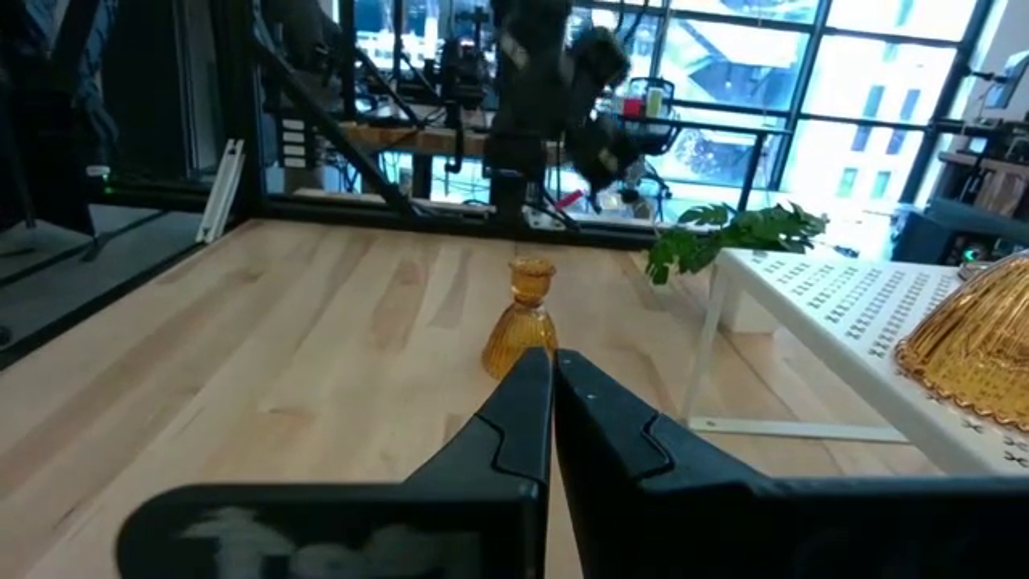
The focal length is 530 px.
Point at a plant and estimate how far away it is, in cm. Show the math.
Location: (777, 227)
Endpoints: (650, 252), (810, 215)
Size in the image = sqrt((810 - 650)**2 + (252 - 215)**2) = 164 px
True size ~ 16.1 cm
Distance from the camera = focal length * true size / size in the image = 530 * 16.1 / 164 = 52.0 cm
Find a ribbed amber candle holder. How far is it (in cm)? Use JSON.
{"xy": [962, 354], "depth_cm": 19.7}
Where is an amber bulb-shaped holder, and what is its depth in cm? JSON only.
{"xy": [523, 330], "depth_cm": 42.7}
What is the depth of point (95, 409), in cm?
34.6
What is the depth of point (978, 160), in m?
3.168
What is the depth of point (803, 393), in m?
0.456
